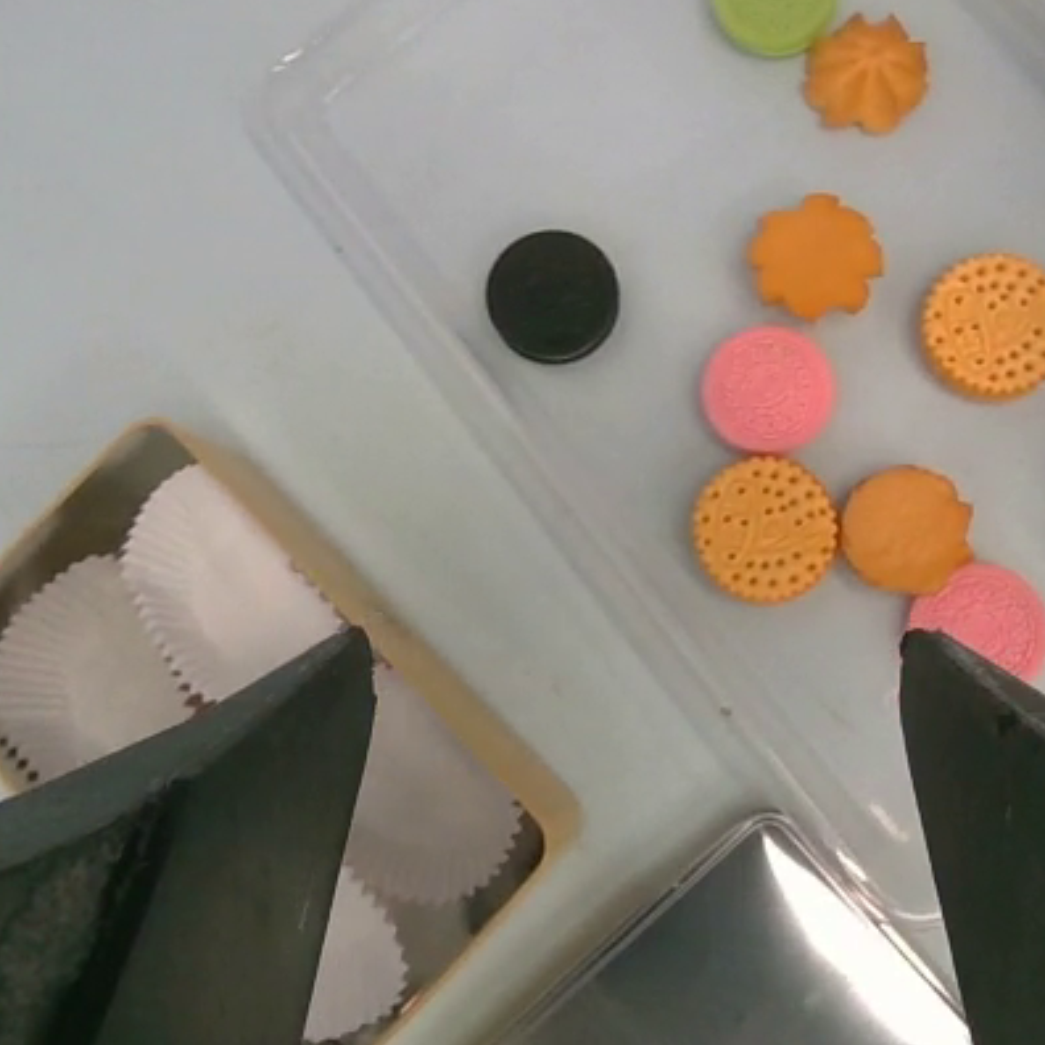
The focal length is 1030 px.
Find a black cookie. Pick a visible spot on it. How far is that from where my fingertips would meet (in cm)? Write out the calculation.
Where the fingertips would meet: pixel (631, 658), depth: about 14.9 cm
Black cookie: pixel (550, 291), depth: about 35.7 cm
Ahead = object depth - fingertip depth = 35.7 - 14.9 = 20.8 cm
Right of the fingertips: about -3.1 cm
Down from the fingertips: about -10.2 cm
Distance = sqrt(ahead^2 + right^2 + down^2) = sqrt(20.8^2 + (-3.1)^2 + (-10.2)^2) = 23.4 cm
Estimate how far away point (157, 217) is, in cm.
38.8
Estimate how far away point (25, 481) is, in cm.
38.0
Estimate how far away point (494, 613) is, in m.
0.355
